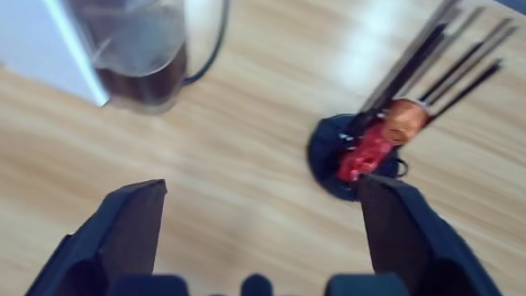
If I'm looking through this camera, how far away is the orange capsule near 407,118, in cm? 25.8
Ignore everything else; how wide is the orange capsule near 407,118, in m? 0.027
